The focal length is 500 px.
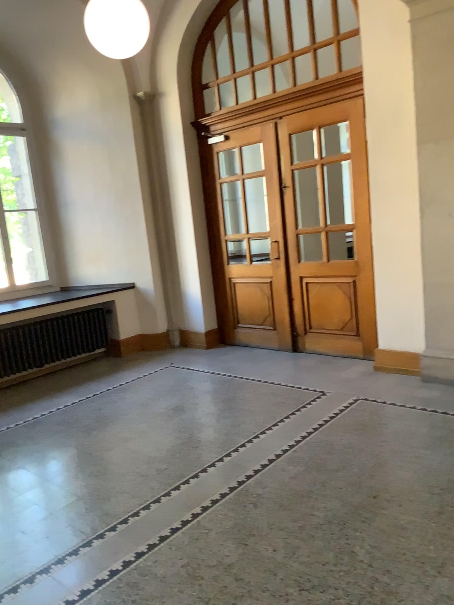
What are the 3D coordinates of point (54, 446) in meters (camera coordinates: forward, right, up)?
(3.89, -1.32, -1.17)

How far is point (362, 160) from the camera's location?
4.90 metres

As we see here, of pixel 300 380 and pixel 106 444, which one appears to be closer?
pixel 106 444

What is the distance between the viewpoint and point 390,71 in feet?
14.4

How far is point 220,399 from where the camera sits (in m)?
4.58

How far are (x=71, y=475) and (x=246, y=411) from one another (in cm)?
149

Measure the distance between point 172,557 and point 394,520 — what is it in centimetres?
114

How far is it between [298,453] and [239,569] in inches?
45.7

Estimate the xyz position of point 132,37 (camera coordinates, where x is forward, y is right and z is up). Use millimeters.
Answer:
(3875, -720, 1988)

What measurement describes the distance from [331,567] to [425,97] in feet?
11.8

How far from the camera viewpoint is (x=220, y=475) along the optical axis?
3.21 m

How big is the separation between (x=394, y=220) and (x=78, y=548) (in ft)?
11.9

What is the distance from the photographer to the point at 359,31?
4586 mm

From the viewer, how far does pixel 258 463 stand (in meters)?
3.32

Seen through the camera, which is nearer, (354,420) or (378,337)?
(354,420)

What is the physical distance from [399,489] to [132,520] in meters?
1.51

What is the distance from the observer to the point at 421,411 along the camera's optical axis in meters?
3.82

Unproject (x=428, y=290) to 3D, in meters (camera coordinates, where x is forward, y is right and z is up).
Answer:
(4.44, 1.78, 0.05)

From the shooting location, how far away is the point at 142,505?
2938mm

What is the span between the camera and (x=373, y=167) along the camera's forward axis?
4672mm
